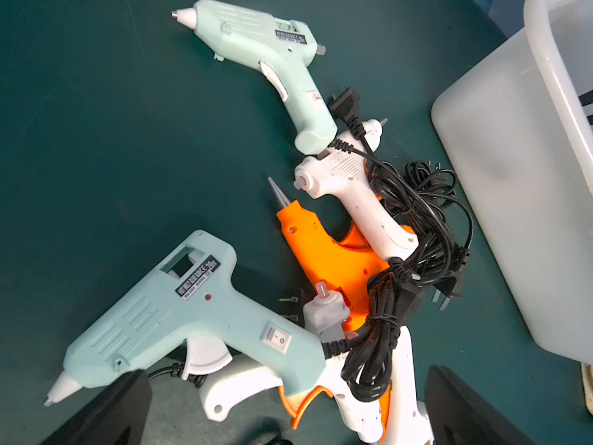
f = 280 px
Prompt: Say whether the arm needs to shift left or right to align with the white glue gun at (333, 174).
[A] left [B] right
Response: [B]

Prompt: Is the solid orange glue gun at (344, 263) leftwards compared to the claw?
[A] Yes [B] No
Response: [B]

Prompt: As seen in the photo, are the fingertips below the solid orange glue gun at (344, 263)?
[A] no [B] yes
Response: [B]

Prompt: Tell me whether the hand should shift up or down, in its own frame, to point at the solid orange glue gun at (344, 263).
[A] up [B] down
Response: [B]

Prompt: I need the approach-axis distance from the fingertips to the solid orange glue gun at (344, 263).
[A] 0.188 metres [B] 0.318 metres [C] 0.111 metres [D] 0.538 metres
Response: [C]

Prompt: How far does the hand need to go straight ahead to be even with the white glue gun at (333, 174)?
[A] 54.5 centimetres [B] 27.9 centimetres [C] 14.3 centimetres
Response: [C]

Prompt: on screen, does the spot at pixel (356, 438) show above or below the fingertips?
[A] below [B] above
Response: [A]

